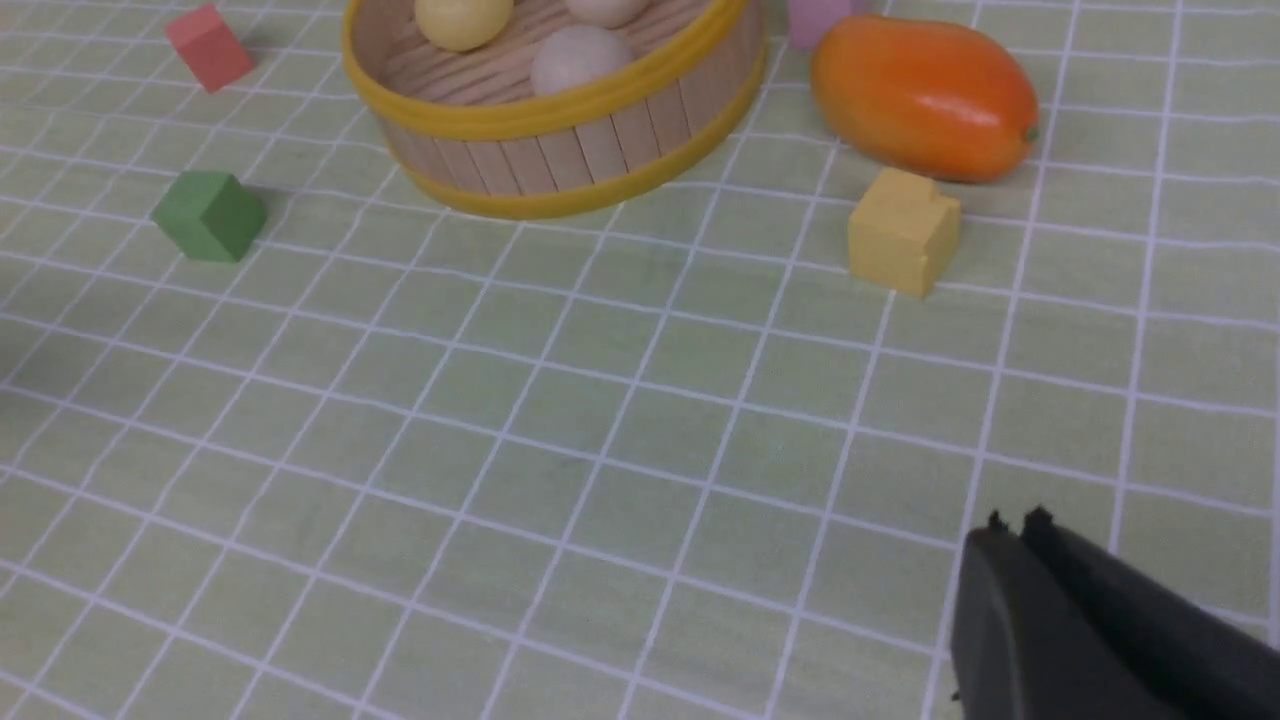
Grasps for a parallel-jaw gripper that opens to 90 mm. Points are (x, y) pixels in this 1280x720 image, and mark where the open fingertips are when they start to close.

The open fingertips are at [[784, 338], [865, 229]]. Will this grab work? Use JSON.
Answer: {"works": false, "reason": "finger_hits_object"}

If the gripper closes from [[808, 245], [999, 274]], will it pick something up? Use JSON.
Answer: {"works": true}

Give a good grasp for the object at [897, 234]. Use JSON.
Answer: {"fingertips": [[804, 263], [1003, 228]]}

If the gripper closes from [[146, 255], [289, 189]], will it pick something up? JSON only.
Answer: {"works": true}

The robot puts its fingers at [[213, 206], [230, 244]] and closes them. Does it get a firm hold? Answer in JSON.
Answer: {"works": false, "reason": "too_narrow"}

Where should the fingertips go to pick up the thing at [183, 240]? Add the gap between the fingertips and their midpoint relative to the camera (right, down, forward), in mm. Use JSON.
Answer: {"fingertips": [[155, 262], [281, 190]], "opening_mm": 79, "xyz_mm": [-250, -85, 517]}

